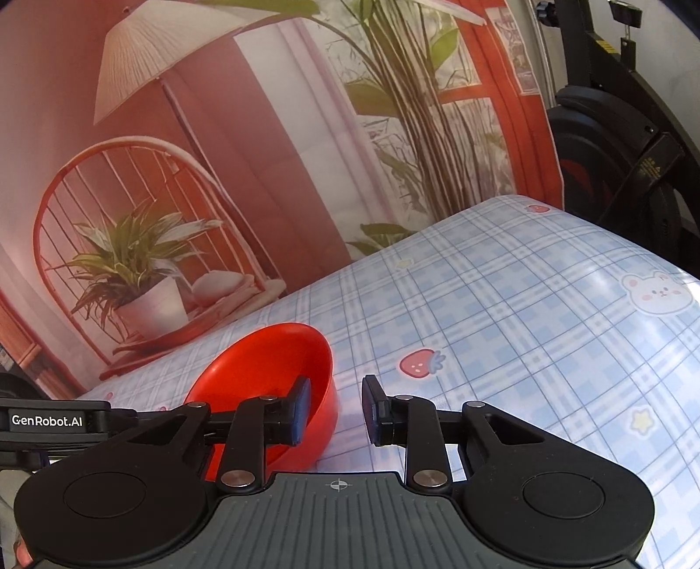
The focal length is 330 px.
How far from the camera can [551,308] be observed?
0.608ft

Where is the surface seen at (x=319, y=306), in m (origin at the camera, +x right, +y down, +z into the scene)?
(-0.016, 0.001, 0.320)

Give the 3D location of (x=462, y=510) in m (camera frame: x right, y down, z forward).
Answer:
(0.023, 0.037, 0.047)

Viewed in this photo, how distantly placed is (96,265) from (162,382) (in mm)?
253

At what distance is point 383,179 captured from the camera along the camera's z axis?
0.423m

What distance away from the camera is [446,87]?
347 mm

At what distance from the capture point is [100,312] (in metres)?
0.475

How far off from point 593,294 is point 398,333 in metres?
0.149

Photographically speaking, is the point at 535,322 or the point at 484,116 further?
the point at 484,116

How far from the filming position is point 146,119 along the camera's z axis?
0.327 meters

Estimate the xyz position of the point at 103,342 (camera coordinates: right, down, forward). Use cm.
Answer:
(-44.9, 7.3, 51.5)

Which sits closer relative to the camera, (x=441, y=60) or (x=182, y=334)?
(x=441, y=60)

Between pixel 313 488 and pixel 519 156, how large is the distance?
1.672 feet

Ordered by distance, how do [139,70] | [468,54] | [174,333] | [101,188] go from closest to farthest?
1. [139,70]
2. [468,54]
3. [101,188]
4. [174,333]

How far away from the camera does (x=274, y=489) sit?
0.166 ft

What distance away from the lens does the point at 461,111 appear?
0.364 m

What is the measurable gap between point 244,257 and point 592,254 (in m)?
0.436

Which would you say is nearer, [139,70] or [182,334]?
[139,70]

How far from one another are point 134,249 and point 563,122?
0.765 metres

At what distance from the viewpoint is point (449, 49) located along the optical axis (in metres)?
0.315

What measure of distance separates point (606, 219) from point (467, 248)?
1.290ft

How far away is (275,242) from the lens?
0.465 metres

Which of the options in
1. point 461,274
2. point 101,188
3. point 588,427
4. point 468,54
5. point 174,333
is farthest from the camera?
point 174,333
